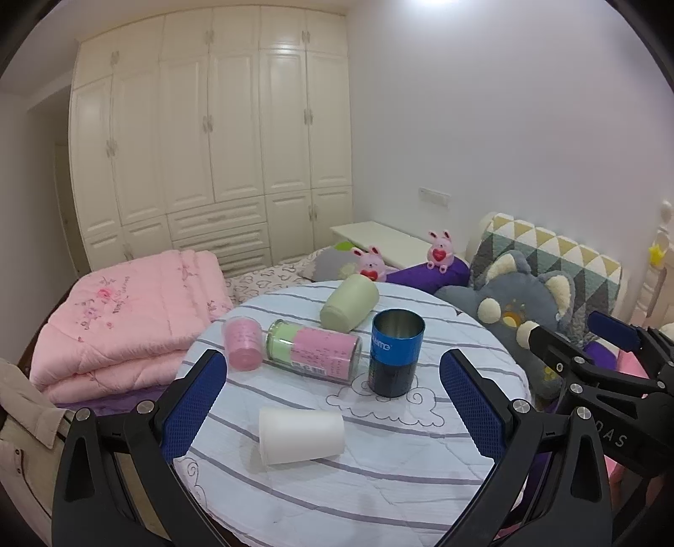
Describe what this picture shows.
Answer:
Several cups and containers sit on a round table with a striped cover in a bedroom, with a pink quilt, a white wardrobe and plush toys around it and black gripper parts in the foreground.
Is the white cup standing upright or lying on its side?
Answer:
The white cup is lying on its side.
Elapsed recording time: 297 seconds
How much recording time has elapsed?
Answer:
297 seconds
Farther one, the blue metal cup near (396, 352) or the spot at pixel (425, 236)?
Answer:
It's the spot at pixel (425, 236).
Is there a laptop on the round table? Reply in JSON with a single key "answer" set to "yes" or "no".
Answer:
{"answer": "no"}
